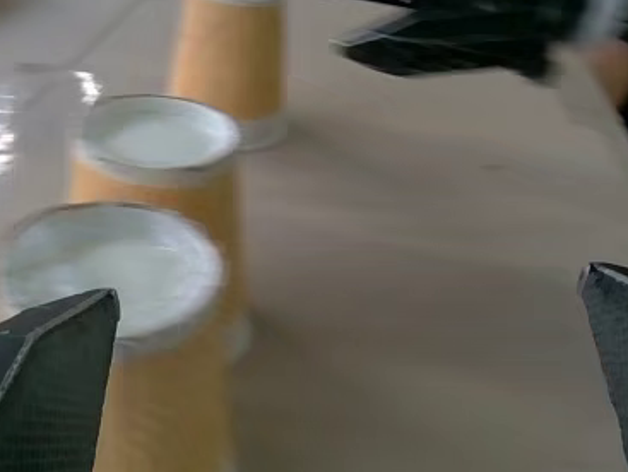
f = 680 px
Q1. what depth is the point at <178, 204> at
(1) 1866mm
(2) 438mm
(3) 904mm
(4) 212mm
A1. 4

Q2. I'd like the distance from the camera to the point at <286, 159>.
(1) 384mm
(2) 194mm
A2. 1

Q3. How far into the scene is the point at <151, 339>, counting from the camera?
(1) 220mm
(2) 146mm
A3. 2

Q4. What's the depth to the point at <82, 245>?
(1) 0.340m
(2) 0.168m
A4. 2

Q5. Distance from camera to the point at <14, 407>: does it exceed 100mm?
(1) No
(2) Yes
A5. 1

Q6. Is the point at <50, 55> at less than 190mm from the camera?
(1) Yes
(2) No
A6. 2

